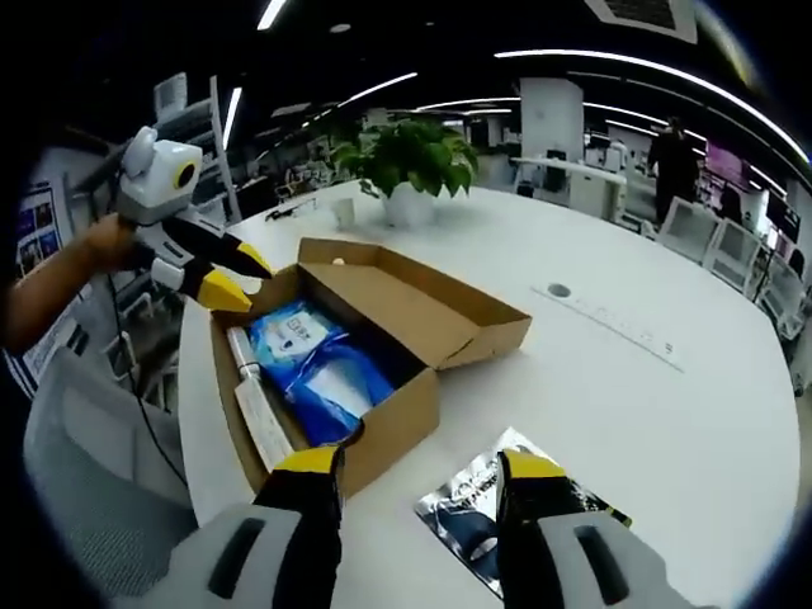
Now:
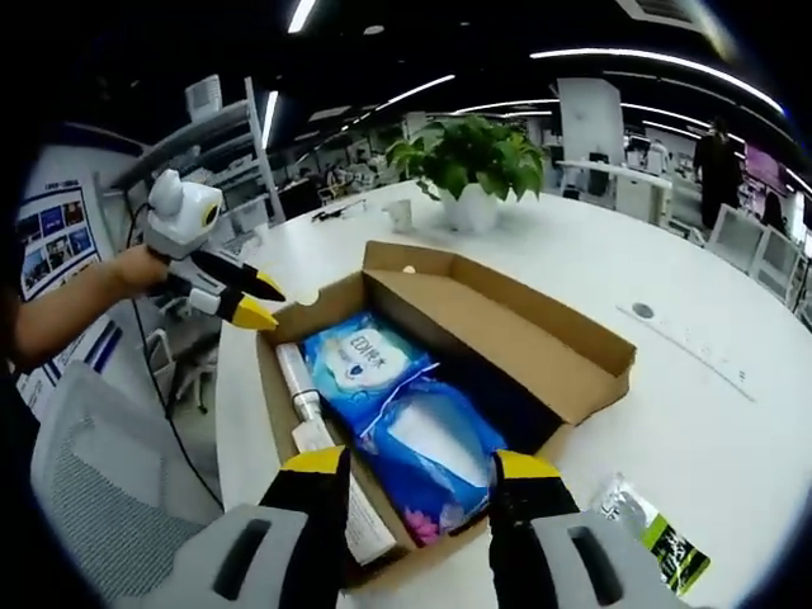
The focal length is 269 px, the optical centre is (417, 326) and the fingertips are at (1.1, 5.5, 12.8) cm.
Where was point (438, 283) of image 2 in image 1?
[362, 272]
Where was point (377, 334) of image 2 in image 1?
[307, 316]
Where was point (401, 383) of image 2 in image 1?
[316, 349]
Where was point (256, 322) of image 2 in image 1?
[224, 301]
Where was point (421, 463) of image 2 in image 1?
[324, 404]
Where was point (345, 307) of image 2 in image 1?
[283, 295]
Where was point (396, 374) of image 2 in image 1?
[316, 344]
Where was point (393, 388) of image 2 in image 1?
[311, 353]
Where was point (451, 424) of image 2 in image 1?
[352, 377]
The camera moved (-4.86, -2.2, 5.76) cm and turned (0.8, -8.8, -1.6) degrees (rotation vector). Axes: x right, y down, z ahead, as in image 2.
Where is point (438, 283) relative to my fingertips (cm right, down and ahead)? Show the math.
Match in image 1: (362, 272)
Lens distortion: too large to triangulate
Depth by eye ≈ 36.1 cm
Right of the camera = (x - centre x) · depth / focal length = (438 - 417) · 36.1 / 269 = 2.8 cm
Down from the camera = (y - centre y) · depth / focal length = (283 - 326) · 36.1 / 269 = -5.8 cm
From the fingertips = (right, down, depth) - fingertips = (2.8, -5.8, 36.1) - (1.1, 5.5, 12.8) = (1.7, -11.3, 23.3) cm
Between the fingers? no
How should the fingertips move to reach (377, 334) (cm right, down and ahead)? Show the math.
Match in image 1: (307, 316)
Lens distortion: too large to triangulate
Depth by eye ≈ 30.9 cm
Right of the camera = (x - centre x) · depth / focal length = (377 - 417) · 30.9 / 269 = -4.6 cm
Down from the camera = (y - centre y) · depth / focal length = (334 - 326) · 30.9 / 269 = 0.9 cm
From the fingertips = (right, down, depth) - fingertips = (-4.6, 0.9, 30.9) - (1.1, 5.5, 12.8) = (-5.7, -4.6, 18.1) cm
Between the fingers? no
